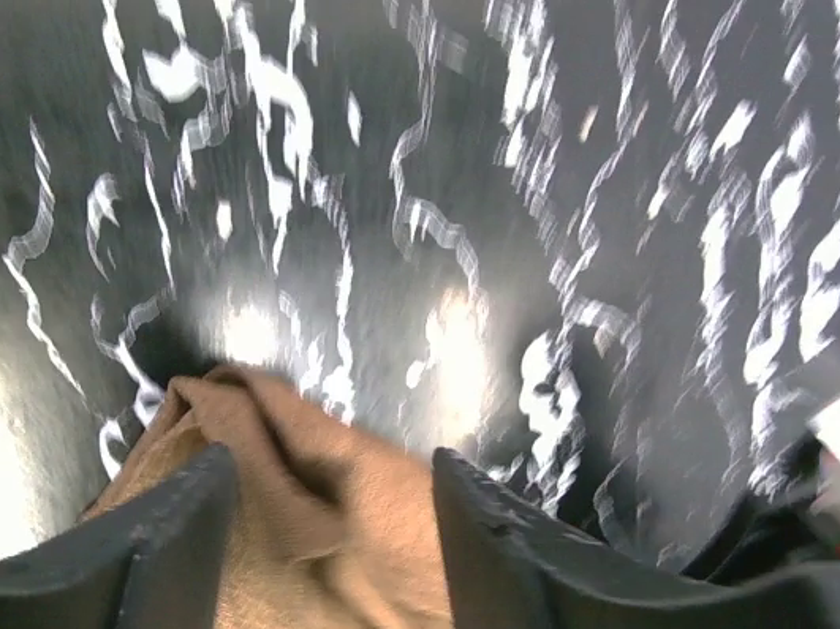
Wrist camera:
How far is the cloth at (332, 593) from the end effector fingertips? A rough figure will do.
0.07 metres in a straight line.
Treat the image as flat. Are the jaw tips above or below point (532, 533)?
The jaw tips appear above point (532, 533) in the image.
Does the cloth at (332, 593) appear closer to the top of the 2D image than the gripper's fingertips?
No.
